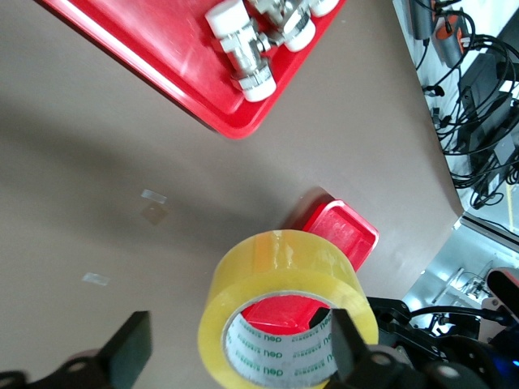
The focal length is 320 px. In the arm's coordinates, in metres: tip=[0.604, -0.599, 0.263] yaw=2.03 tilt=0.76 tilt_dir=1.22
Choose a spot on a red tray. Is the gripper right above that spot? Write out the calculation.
Red tray: pixel (160, 38)
Where the gripper would land: (119, 142)
Gap right in the picture ≈ 0.068 m
Gap up in the picture ≈ 0.098 m
Picture right, in the arm's axes = (cos(yaw), sin(yaw)) = (cos(2.03), sin(2.03)) = (-0.443, 0.896)
Picture up, in the arm's axes = (-sin(yaw), cos(yaw)) = (-0.896, -0.443)
Move = gap right × picture right + gap up × picture up = 0.068 × (-0.443, 0.896) + 0.098 × (-0.896, -0.443) = (-0.118, 0.018) m
New position = tip + move = (0.604, -0.599) + (-0.118, 0.018) = (0.486, -0.581) m
Distance to move = √((-0.118)² + 0.018²) = 0.119 m
Lined up (within 0.02 m)? 0.119 ≥ 0.02, so no
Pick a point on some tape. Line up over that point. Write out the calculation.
Tape: pixel (287, 262)
Where the gripper would land: (119, 142)
Gap right in the picture ≈ 0.049 m
Gap up in the picture ≈ -0.011 m
Picture right, in the arm's axes = (cos(yaw), sin(yaw)) = (cos(2.03), sin(2.03)) = (-0.443, 0.896)
Picture up, in the arm's axes = (-sin(yaw), cos(yaw)) = (-0.896, -0.443)
Move = gap right × picture right + gap up × picture up = 0.049 × (-0.443, 0.896) + (-0.011) × (-0.896, -0.443) = (-0.012, 0.049) m
New position = tip + move = (0.604, -0.599) + (-0.012, 0.049) = (0.592, -0.550) m
Distance to move = √((-0.012)² + 0.049²) = 0.050 m
Lined up to begin with (within 0.02 m)? 0.050 ≥ 0.02, so no
